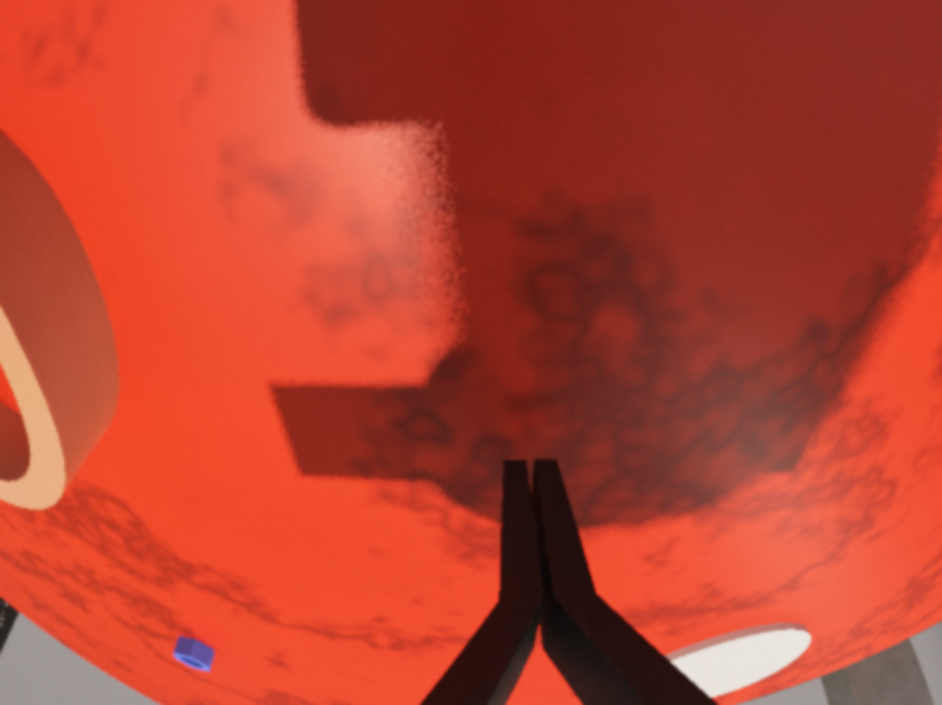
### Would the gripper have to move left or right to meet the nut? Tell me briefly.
For the nut, it's left.

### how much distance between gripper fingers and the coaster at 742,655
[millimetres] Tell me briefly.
It measures 171 millimetres.

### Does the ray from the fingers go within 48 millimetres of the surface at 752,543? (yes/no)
No

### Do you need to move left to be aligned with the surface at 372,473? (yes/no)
Yes

